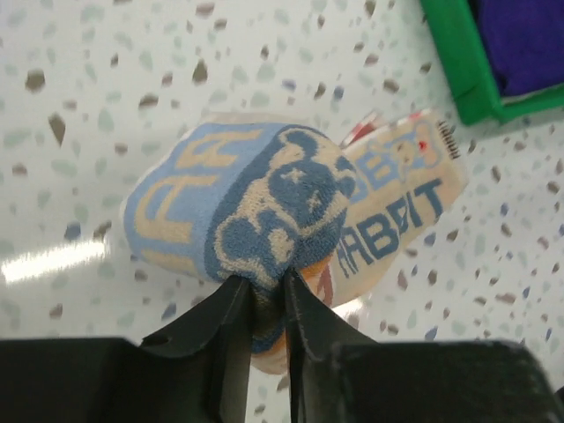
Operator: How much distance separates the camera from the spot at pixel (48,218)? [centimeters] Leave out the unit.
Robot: 27.9
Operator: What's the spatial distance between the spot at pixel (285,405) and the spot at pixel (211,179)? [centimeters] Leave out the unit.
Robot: 24.9
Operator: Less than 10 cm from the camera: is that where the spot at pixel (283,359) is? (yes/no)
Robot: no
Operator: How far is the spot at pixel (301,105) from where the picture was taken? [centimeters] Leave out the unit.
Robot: 36.3
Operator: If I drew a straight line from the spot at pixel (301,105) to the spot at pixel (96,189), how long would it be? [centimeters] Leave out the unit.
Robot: 21.4
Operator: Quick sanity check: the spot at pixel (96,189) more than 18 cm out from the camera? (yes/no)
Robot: yes
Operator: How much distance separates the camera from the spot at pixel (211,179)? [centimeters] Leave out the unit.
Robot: 15.5
